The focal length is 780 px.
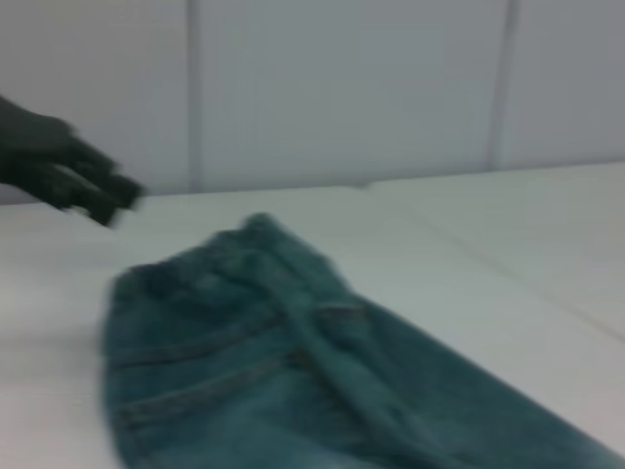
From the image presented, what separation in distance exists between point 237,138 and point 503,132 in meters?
0.33

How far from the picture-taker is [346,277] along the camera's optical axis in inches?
25.41

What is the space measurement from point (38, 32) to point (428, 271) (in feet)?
1.38

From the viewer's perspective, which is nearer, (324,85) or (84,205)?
(84,205)

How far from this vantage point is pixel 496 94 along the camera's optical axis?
92.2cm

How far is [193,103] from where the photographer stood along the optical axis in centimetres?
80.2

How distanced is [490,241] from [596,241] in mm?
104

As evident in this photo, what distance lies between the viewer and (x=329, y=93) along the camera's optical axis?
848mm

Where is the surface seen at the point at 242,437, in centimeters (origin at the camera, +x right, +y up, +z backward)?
(-3.6, -10.6, -40.8)

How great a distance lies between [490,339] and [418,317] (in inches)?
2.15

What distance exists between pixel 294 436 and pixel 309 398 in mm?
34

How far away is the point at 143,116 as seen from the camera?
2.594 ft

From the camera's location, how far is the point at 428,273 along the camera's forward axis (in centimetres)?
66.6

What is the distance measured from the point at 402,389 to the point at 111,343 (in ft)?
0.61

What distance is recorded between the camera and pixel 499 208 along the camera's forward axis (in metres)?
0.85

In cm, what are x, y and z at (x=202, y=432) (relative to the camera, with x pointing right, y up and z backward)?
(-5.8, -10.5, -41.4)

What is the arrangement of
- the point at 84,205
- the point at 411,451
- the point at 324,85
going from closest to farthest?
the point at 411,451 < the point at 84,205 < the point at 324,85

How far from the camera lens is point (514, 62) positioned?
2.994 feet

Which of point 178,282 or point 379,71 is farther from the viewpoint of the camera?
point 379,71

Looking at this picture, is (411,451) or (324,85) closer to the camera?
(411,451)

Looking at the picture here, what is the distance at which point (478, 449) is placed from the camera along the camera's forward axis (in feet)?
1.35

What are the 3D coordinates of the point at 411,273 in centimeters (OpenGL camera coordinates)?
(8.4, -3.3, -66.1)

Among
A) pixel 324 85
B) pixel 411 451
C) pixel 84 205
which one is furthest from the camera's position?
pixel 324 85
